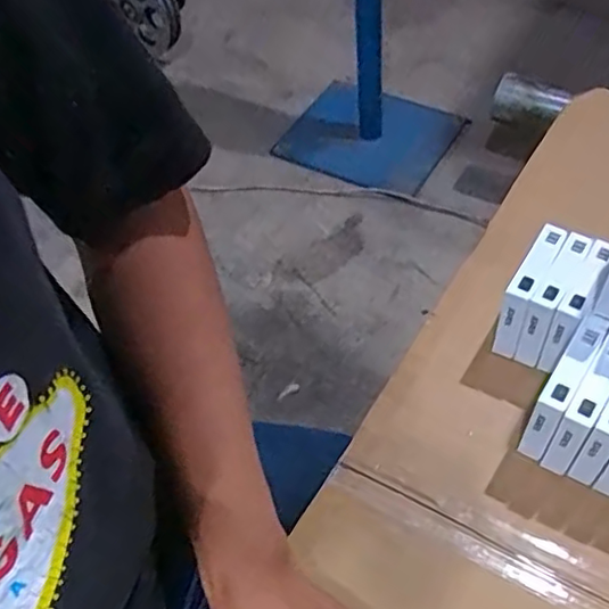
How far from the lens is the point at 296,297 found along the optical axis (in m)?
1.620

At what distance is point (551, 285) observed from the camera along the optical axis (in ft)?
1.762

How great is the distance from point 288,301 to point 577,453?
1.161 meters

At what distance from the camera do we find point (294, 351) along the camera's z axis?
152.2 cm

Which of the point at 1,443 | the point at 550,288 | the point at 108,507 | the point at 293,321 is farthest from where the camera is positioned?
the point at 293,321

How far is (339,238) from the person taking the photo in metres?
1.758

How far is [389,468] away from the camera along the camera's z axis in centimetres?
53.8

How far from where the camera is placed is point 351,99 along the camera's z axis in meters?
2.049

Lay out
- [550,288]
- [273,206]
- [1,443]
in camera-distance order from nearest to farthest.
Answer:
1. [1,443]
2. [550,288]
3. [273,206]

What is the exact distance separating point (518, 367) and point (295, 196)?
1.306m

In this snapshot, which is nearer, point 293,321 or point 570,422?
point 570,422

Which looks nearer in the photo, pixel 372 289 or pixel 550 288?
pixel 550 288

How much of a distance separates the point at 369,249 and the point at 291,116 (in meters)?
0.611

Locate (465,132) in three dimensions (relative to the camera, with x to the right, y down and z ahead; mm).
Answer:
(444, -467, 1884)

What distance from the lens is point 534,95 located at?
1.610m

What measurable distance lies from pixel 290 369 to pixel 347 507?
38.14 inches

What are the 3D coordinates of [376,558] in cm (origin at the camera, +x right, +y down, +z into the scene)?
(5.6, 19.8, 49.9)

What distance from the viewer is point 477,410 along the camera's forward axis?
56.7 centimetres

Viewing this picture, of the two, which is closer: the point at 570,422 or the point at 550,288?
the point at 570,422

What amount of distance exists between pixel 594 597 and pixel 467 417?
173mm

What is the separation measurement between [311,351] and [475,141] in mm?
774

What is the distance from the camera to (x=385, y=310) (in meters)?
1.617

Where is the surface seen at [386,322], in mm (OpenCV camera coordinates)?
(197, 45, 1591)
